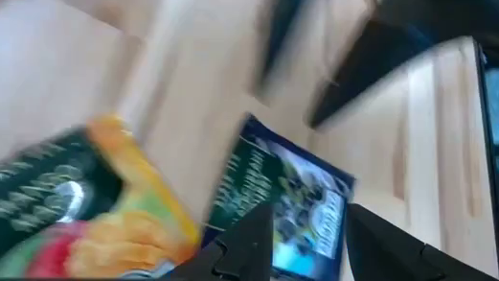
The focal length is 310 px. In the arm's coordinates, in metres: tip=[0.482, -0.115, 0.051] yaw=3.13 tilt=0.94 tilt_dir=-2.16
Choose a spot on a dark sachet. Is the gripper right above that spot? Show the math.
Dark sachet: at (276, 173)
Where the gripper would land: (263, 233)
Gap right in the picture ≈ 0.005 m
Gap up in the picture ≈ 0.028 m
Picture right, in the arm's axes = (cos(yaw), sin(yaw)) = (cos(3.13), sin(3.13)) = (-1.000, 0.012)
Picture up, in the arm's axes = (-sin(yaw), cos(yaw)) = (-0.012, -1.000)
Move = gap right × picture right + gap up × picture up = 0.005 × (-1.000, 0.012) + 0.028 × (-0.012, -1.000) = (-0.005, -0.028) m
Goal = tip + move = (0.482, -0.115) + (-0.005, -0.028) = (0.477, -0.143) m
Distance to move = √((-0.005)² + (-0.028)²) = 0.028 m
Lined up (within 0.02 m)? 0.028 ≥ 0.02, so no
